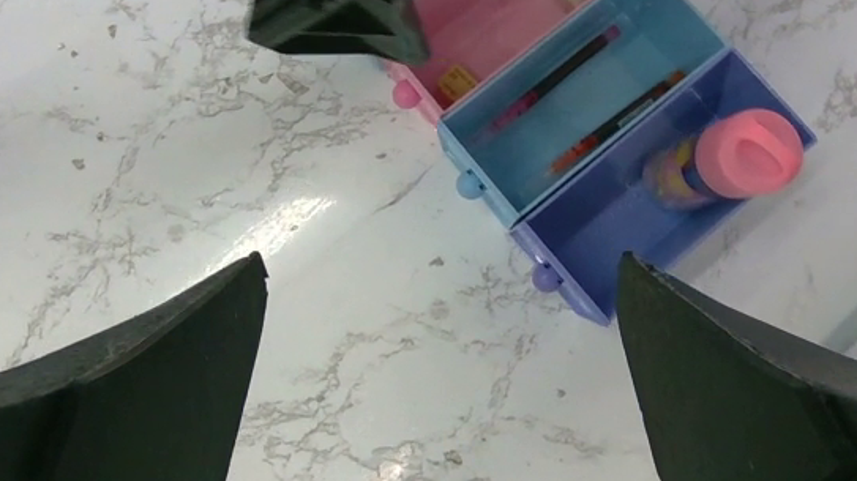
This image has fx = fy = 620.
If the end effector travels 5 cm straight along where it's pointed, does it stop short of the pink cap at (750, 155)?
yes
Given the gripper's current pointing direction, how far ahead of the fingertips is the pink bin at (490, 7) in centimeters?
31.0 cm
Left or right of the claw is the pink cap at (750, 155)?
right
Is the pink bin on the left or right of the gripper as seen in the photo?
right
